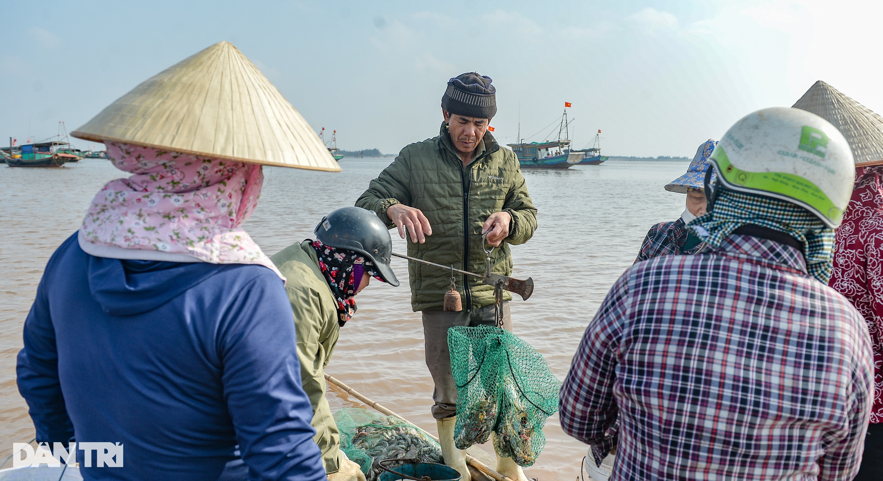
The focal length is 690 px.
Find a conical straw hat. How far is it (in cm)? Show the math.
Location: (213, 116)
Opposite edges: (101, 110), (324, 145)
Apparent span = √((324 - 101)² + (145 - 110)²) = 226 px
Real span ≈ 38.7 cm
Distance from the camera = focal length · real span / apparent span = 690 · 38.7 / 226 = 118.2 cm
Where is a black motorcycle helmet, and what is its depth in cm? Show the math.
Location: (359, 237)
Opposite edges: (327, 215), (397, 279)
Apparent span = √((397 - 327)² + (279 - 215)²) = 95 px
Real span ≈ 25.8 cm
Distance from the camera = focal length · real span / apparent span = 690 · 25.8 / 95 = 187.4 cm
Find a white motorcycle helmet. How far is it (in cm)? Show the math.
Location: (788, 160)
Opposite edges: (721, 139), (851, 181)
Apparent span = √((851 - 721)² + (181 - 139)²) = 137 px
Real span ≈ 22.8 cm
Distance from the camera = focal length · real span / apparent span = 690 · 22.8 / 137 = 114.8 cm
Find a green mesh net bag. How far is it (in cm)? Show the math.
Location: (501, 391)
Opposite edges: (474, 327), (531, 463)
Apparent span = √((531 - 474)² + (463 - 327)²) = 147 px
Real span ≈ 50.8 cm
Distance from the camera = focal length · real span / apparent span = 690 · 50.8 / 147 = 238.4 cm
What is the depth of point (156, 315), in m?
1.102
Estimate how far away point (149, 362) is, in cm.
111.2
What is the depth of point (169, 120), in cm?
114.9
